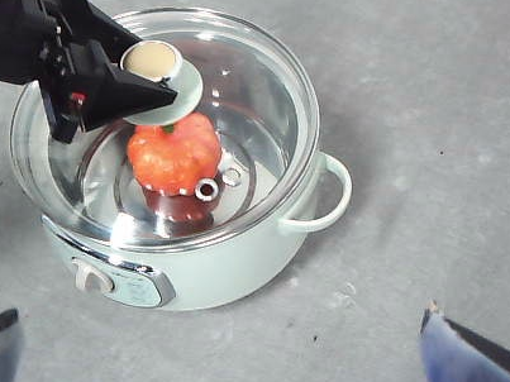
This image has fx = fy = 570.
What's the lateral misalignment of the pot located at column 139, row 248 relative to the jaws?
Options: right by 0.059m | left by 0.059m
left by 0.059m
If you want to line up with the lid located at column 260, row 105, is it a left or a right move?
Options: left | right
right
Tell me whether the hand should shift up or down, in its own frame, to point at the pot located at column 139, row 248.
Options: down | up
down
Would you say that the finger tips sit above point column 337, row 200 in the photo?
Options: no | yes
no
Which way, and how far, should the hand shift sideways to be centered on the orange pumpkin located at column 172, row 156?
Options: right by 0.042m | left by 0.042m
left by 0.042m
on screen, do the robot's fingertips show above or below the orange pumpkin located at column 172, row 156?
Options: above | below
below
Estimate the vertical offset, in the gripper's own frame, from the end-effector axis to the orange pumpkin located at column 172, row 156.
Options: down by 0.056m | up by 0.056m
down by 0.056m
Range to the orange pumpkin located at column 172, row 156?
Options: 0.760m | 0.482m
0.482m
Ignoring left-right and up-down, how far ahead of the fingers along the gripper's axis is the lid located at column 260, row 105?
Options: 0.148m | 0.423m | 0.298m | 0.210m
0.423m
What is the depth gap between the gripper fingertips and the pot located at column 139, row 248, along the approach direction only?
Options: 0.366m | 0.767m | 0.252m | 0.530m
0.252m
